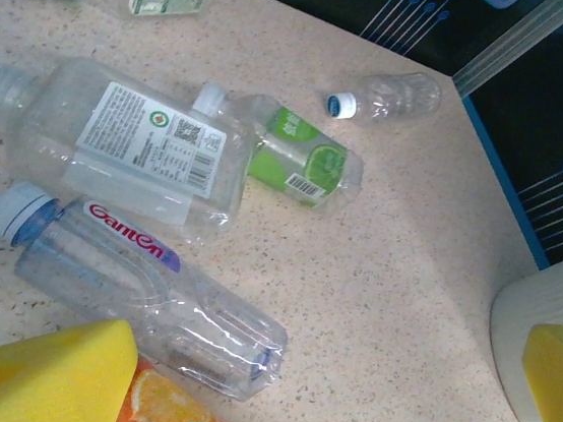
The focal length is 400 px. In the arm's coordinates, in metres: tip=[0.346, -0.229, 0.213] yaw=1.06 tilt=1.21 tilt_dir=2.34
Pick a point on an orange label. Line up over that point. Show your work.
Orange label: at (159, 412)
Where the gripper would land: (150, 411)
Offset right in the picture ~ 0.004 m
Offset up in the picture ~ 0.000 m
Picture right, in the arm's axes = (cos(yaw), sin(yaw)) = (cos(1.06), sin(1.06)) = (0.489, 0.872)
Picture up, in the arm's axes = (-sin(yaw), cos(yaw)) = (-0.872, 0.489)
Move = offset right * picture right + offset up * picture up = 0.004 * (0.489, 0.872) + 0.000 * (-0.872, 0.489) = (0.002, 0.003) m
Goal = tip + move = (0.346, -0.229) + (0.002, 0.003) = (0.348, -0.226) m
Distance to move = sqrt(0.002**2 + 0.003**2) = 0.004 m
Lined up to begin with (within 0.02 m)? 0.004 < 0.02, so yes
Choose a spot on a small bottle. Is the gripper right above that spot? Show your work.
Small bottle: at (380, 97)
Where the gripper would land: (150, 411)
Offset right in the picture ~ 0.176 m
Offset up in the picture ~ 0.349 m
Picture right, in the arm's axes = (cos(yaw), sin(yaw)) = (cos(1.06), sin(1.06)) = (0.489, 0.872)
Picture up, in the arm's axes = (-sin(yaw), cos(yaw)) = (-0.872, 0.489)
Move = offset right * picture right + offset up * picture up = 0.176 * (0.489, 0.872) + 0.349 * (-0.872, 0.489) = (-0.218, 0.324) m
Goal = tip + move = (0.346, -0.229) + (-0.218, 0.324) = (0.128, 0.095) m
Distance to move = sqrt((-0.218)**2 + 0.324**2) = 0.391 m
Lined up (within 0.02 m)? 0.391 >= 0.02, so no
